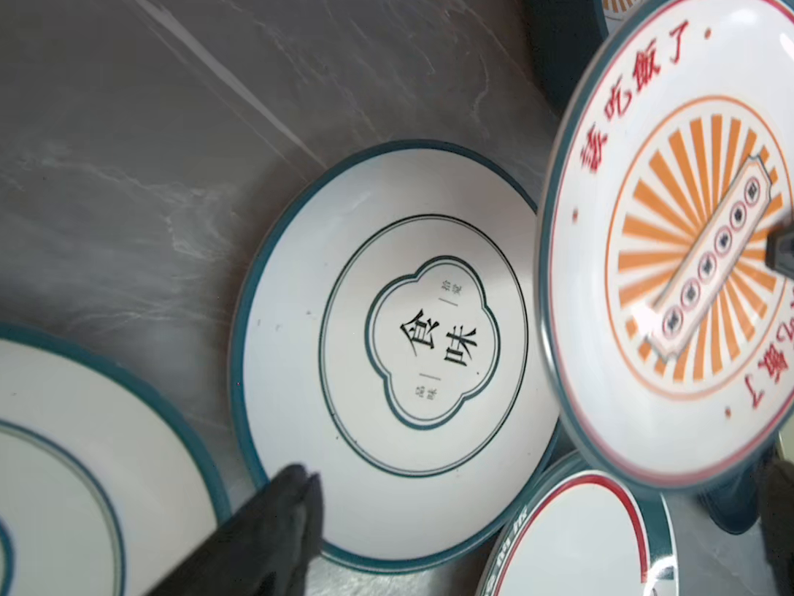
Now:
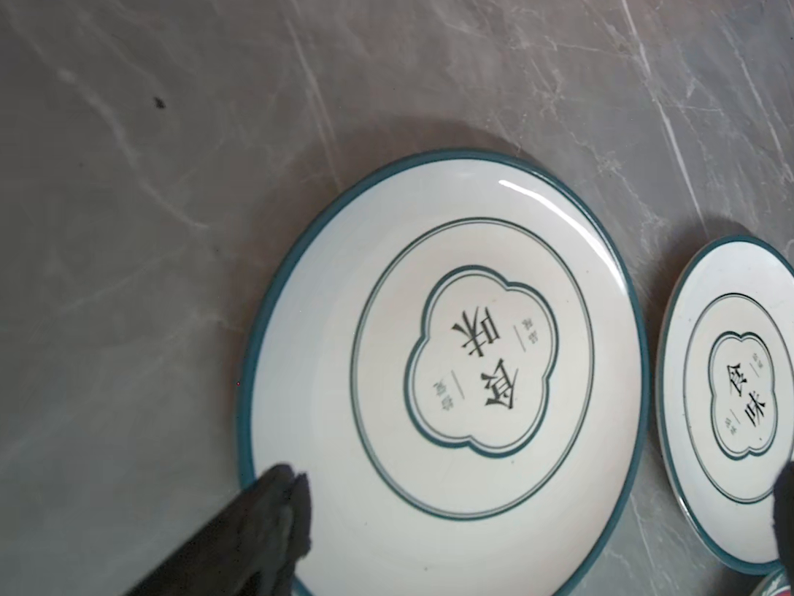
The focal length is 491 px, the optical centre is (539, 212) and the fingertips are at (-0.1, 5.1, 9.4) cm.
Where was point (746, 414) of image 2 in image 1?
[449, 361]
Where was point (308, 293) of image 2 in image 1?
out of view
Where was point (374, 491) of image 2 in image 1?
out of view
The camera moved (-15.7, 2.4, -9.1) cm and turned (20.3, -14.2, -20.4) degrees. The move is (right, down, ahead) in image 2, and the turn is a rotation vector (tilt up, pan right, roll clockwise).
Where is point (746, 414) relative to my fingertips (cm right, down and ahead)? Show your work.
Same point in image 1: (449, 361)
Lens distortion: small
Corrected for the turn = (449, 361) rotated by (-20.3, 14.2, 20.4) degrees = (478, 544)
Shift in x = 478 − 746 = -268 px
Pixels from centre = 478 − 539 = -61 px
Depth = (focal length × move right − pixels from centre × move ahead) / shift = (491 × (-15.7) − (-61) × (-9.1)) / (-268) = (-7708.7 − 555.1) / (-268) = -8263.8 / (-268) = 30.8 cm
Right of the camera ≈ 13.0 cm
Down from the camera ≈ 11.9 cm
Offset = (right, down, depth) − fingertips = (13.0, 11.9, 30.8) − (-0.1, 5.1, 9.4) = (13.1, 6.8, 21.4) cm
Is that point where the fingertips would close? no
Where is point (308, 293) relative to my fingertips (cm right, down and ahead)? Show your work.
Same point in image 1: out of view, so can't triangulate
Depth ≈ 17.2 cm
Right of the camera = (x − centre x) × depth / focal length = (308 − 539) × 17.2 / 491 = -8.1 cm
Down from the camera = (y − centre y) × depth / focal length = (293 − 212) × 17.2 / 491 = 2.8 cm
Offset = (right, down, depth) − fingertips = (-8.1, 2.8, 17.2) − (-0.1, 5.1, 9.4) = (-8.0, -2.3, 7.8) cm
Is that point where the fingertips would close? no
